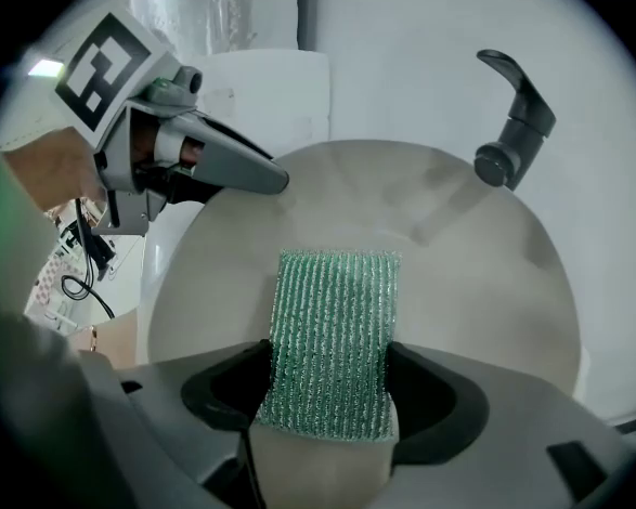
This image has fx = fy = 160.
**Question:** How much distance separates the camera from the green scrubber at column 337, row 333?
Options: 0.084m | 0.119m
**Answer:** 0.084m

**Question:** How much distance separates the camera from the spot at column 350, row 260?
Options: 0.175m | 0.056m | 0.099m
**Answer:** 0.099m

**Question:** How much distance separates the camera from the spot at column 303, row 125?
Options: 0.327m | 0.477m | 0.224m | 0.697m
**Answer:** 0.327m

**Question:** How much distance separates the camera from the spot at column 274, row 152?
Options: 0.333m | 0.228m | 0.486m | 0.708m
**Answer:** 0.333m

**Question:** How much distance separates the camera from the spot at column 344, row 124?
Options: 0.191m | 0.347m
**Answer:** 0.347m

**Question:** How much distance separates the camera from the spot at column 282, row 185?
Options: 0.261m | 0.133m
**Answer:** 0.133m

